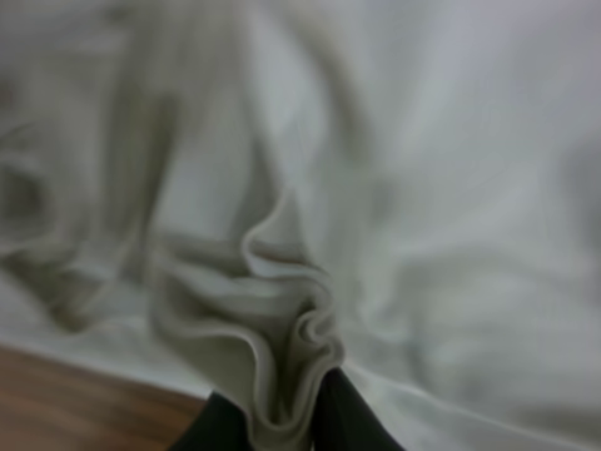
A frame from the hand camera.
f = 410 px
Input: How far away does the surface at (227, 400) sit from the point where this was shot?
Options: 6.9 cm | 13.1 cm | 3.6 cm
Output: 6.9 cm
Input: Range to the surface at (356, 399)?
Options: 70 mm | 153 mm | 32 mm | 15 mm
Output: 70 mm
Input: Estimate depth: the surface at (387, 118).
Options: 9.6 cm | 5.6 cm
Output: 9.6 cm
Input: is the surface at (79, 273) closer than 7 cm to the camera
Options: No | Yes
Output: No
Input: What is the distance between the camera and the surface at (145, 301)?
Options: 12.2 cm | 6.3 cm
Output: 12.2 cm
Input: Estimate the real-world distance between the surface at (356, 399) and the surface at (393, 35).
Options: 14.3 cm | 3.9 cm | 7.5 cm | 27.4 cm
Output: 7.5 cm
